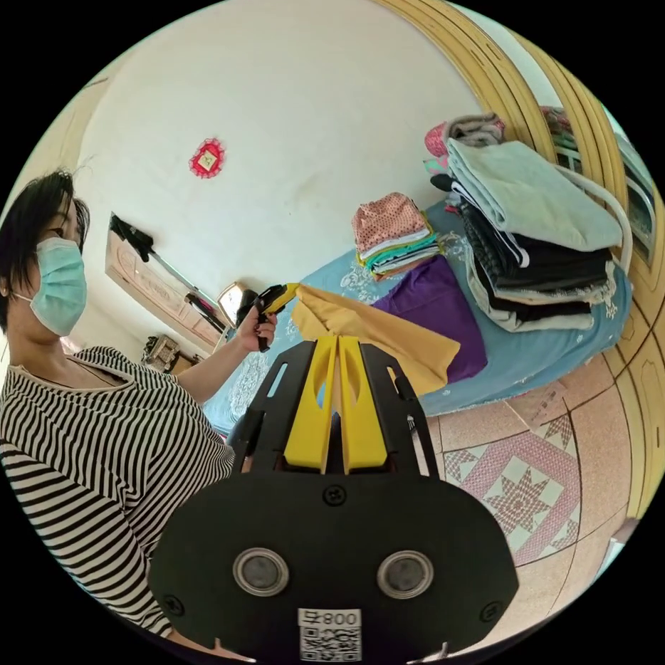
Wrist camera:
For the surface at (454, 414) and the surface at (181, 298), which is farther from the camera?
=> the surface at (181, 298)
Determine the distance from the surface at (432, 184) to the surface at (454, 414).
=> 1.499 m
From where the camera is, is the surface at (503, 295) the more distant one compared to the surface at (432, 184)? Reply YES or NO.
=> NO
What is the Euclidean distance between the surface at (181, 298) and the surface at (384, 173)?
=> 2.517 m
